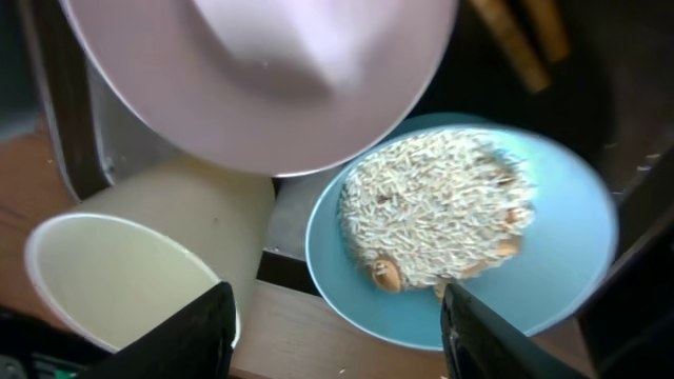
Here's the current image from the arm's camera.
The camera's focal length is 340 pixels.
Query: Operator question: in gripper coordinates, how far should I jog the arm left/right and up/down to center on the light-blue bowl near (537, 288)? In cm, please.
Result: right by 9 and down by 4
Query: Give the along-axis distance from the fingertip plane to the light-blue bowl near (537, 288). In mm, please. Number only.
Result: 53
